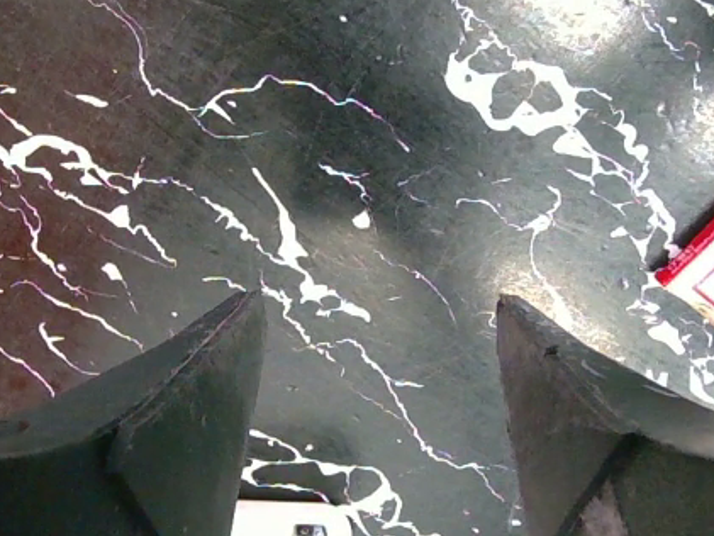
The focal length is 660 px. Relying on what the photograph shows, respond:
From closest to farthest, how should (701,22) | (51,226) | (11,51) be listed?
1. (701,22)
2. (11,51)
3. (51,226)

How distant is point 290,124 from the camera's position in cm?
20.9

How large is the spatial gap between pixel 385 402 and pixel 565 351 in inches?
5.62

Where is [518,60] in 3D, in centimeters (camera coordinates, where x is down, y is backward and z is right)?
(-6.3, -19.4, 4.9)

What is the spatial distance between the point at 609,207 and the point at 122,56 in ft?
0.531

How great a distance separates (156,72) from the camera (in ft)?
0.680

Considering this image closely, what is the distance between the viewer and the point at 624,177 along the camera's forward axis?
0.203 metres

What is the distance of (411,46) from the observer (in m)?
0.196

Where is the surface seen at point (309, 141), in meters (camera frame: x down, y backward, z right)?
(-0.041, -0.210, -0.015)

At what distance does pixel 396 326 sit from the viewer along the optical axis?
0.759 feet

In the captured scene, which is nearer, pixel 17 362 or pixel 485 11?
pixel 485 11

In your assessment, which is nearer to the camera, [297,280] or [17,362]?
[297,280]

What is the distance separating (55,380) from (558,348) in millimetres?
209

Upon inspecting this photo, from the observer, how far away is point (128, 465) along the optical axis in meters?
0.077

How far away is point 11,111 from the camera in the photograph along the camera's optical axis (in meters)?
0.218

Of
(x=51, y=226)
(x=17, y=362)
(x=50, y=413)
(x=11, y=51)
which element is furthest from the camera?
(x=17, y=362)

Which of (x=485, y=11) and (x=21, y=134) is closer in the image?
(x=485, y=11)

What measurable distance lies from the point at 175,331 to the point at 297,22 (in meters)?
0.117

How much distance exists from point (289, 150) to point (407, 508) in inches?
5.69

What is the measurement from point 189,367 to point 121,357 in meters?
0.161

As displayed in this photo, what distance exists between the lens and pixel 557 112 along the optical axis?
0.198 meters

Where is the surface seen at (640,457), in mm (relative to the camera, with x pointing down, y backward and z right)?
(20, -69, 29)

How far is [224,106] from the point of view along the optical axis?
0.686 ft
